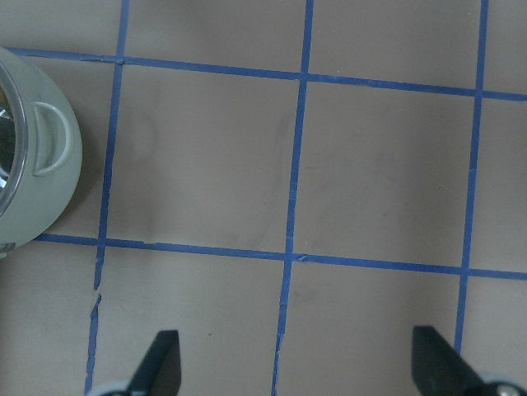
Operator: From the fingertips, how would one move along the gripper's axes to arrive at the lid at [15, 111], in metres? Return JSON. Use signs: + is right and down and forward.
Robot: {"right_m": -0.26, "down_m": -0.12, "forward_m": 0.22}
